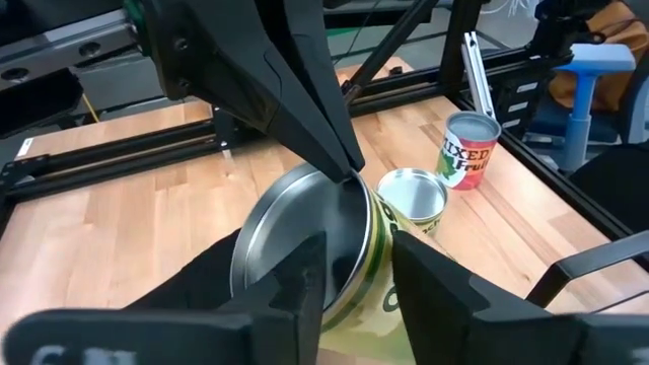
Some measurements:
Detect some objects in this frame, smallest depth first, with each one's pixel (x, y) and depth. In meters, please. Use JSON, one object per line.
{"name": "small open tin can", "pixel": [418, 195], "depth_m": 0.317}
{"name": "mixed fruit can", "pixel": [471, 138], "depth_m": 0.391}
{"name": "brown leather bag", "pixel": [617, 21], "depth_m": 0.798}
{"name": "blue office chair", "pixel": [572, 131], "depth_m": 0.828}

